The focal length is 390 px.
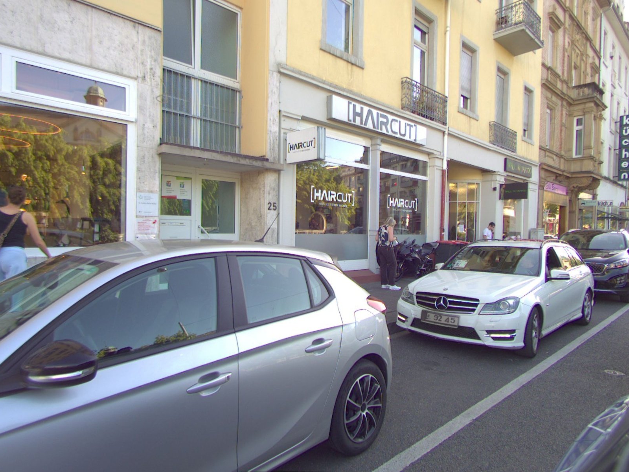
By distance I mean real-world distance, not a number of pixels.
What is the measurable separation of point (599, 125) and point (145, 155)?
83.5 ft

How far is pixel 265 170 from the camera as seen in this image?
25.2 ft

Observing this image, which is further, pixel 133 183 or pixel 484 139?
pixel 484 139

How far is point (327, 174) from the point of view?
52.9 feet

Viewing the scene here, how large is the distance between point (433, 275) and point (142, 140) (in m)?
4.88

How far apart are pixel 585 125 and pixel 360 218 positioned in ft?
60.4

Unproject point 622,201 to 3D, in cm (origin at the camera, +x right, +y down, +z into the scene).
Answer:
(2447, -263, 3300)

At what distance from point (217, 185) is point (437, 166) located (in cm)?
696

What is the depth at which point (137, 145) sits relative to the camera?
5.84 metres

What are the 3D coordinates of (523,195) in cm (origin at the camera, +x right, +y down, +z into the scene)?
(787, -148, 1535)

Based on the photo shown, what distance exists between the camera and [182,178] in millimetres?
7295

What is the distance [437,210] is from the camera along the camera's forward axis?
40.8 ft

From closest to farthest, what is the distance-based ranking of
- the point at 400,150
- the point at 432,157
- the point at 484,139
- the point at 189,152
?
the point at 189,152 < the point at 400,150 < the point at 432,157 < the point at 484,139

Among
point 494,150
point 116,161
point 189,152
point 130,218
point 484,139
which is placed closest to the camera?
point 130,218

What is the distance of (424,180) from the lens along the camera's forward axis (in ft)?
41.0

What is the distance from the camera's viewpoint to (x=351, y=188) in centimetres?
1038

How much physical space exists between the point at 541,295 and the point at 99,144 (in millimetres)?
7915

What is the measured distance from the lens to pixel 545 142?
19.0 meters

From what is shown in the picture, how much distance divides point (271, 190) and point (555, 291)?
4.94m

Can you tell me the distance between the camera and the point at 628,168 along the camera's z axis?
30.6 meters

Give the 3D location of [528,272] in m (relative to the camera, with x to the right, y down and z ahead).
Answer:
(2.93, 0.48, 5.60)

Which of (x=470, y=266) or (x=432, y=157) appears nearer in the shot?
(x=470, y=266)

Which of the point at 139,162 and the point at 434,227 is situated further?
the point at 434,227
